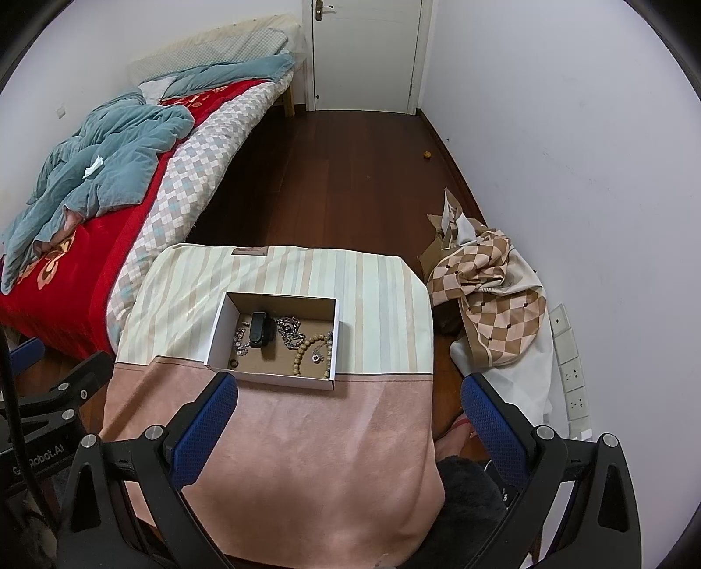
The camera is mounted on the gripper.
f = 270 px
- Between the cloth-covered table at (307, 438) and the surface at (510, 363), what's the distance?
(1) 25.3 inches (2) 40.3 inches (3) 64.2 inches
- (1)
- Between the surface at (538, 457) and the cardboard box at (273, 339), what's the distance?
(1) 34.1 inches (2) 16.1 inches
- (2)
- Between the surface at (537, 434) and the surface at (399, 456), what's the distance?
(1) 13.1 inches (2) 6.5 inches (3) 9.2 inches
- (1)
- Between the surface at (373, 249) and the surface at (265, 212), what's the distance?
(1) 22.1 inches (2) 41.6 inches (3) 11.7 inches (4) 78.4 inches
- (1)
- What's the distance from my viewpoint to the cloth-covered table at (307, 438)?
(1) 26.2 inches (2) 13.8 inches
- (2)
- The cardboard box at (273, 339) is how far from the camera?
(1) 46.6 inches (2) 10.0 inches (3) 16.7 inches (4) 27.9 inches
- (3)
